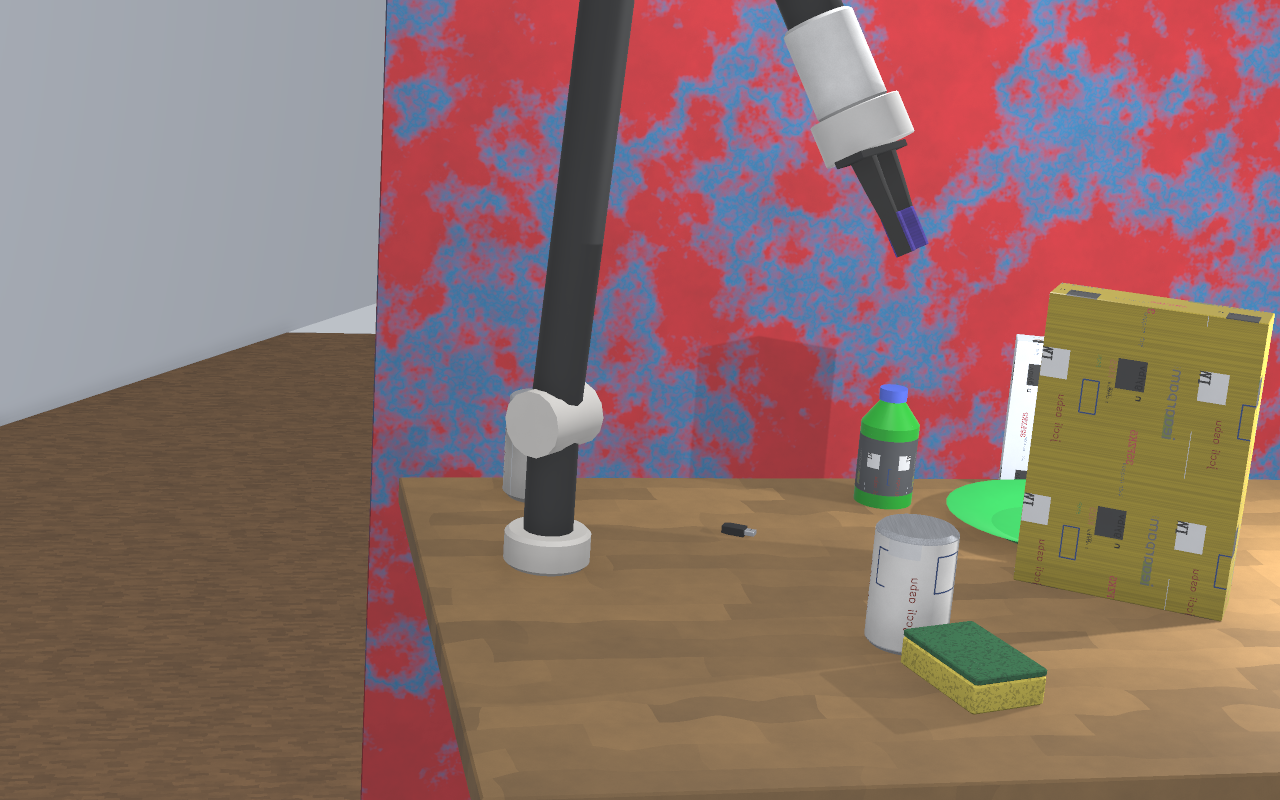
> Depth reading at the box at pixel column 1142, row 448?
1.83m
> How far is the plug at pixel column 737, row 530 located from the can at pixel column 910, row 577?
0.32m
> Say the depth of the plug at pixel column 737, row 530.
1.97m
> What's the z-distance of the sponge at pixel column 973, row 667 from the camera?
1.60m
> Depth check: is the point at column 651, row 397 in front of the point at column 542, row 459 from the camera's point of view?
no
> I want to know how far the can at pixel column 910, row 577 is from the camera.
1.68m
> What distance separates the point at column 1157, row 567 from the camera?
1.84m
